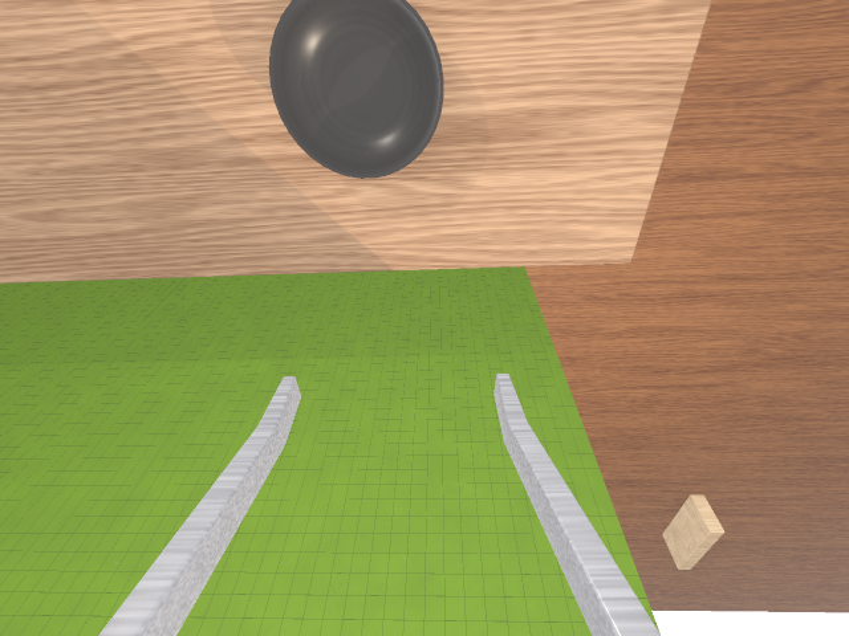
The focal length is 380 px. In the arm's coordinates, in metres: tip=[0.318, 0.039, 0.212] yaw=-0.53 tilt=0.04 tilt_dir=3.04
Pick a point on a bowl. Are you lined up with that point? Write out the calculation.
Bowl: at (357, 82)
Where the gripper would land: (422, 154)
Gap right in the picture ~ -0.057 m
Gap up in the picture ~ 0.062 m
Picture right, in the arm's axes = (cos(yaw), sin(yaw)) = (cos(-0.53), sin(-0.53)) = (0.863, -0.506)
Picture up, in the arm's axes = (-sin(yaw), cos(yaw)) = (0.506, 0.863)
Move = gap right * picture right + gap up * picture up = -0.057 * (0.863, -0.506) + 0.062 * (0.506, 0.863) = (-0.018, 0.082) m
New position = tip + move = (0.318, 0.039) + (-0.018, 0.082) = (0.300, 0.121) m
Distance to move = sqrt((-0.018)**2 + 0.082**2) = 0.084 m
Lined up (within 0.02 m)? 0.084 >= 0.02, so no
